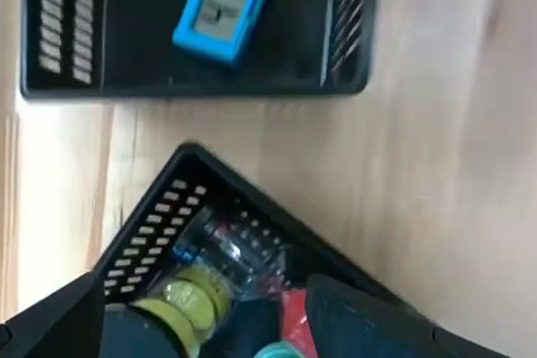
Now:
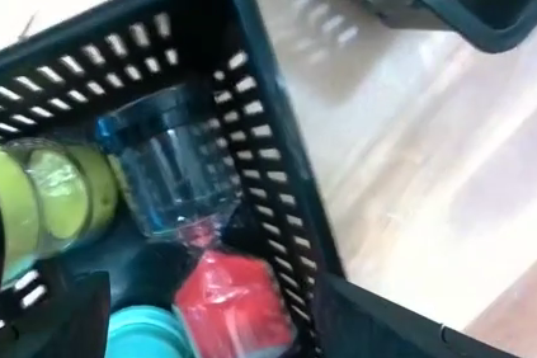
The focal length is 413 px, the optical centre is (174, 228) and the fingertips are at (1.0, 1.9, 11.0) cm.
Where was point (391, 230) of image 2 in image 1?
[426, 208]
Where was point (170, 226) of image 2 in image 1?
[247, 288]
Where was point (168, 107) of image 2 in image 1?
[205, 221]
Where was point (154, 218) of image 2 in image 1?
[235, 288]
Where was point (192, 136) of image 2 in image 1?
[231, 231]
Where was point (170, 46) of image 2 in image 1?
[195, 186]
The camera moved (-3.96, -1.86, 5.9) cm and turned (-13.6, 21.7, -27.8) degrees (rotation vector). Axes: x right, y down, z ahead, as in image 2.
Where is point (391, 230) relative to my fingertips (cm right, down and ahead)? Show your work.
In image 1: (426, 208)
Lens distortion: small
Corrected for the turn = (426, 208) rotated by (13.6, -21.7, 27.8) degrees = (256, 191)
Shift in x = 256 - 391 = -135 px
Pixels from centre = 256 - 174 = 82 px
Depth = (focal length * move right - pixels from centre * move ahead) / shift = (413 * (-3.96) - 82 * 5.9) / (-135) = (-1635.48 - 483.8) / (-135) = -2119.28 / (-135) = 15.7 cm
Right of the camera = (x - centre x) * depth / focal length = (391 - 174) * 15.7 / 413 = 8.2 cm
Down from the camera = (y - centre y) * depth / focal length = (230 - 228) * 15.7 / 413 = 0.1 cm
Offset = (right, down, depth) - fingertips = (8.2, 0.1, 15.7) - (1.0, 1.9, 11.0) = (7.2, -1.8, 4.7) cm
Is that point where the fingertips would close? no
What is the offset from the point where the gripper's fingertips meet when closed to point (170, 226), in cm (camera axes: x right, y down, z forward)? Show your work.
In image 1: (247, 288)
Lens distortion: small
Corrected for the turn = (247, 288) rotated by (13.6, -21.7, 27.8) degrees = (81, 181)
Shift in x = 81 - 170 = -89 px
Pixels from centre = 81 - 174 = -93 px
Depth = (focal length * move right - pixels from centre * move ahead) / shift = (413 * (-3.96) - (-93) * 5.9) / (-89) = (-1635.48 - (-548.7)) / (-89) = -1086.78 / (-89) = 12.2 cm
Right of the camera = (x - centre x) * depth / focal length = (170 - 174) * 12.2 / 413 = -0.1 cm
Down from the camera = (y - centre y) * depth / focal length = (226 - 228) * 12.2 / 413 = -0.1 cm
Offset = (right, down, depth) - fingertips = (-0.1, -0.1, 12.2) - (1.0, 1.9, 11.0) = (-1.1, -2.0, 1.2) cm
Is that point where the fingertips would close? no
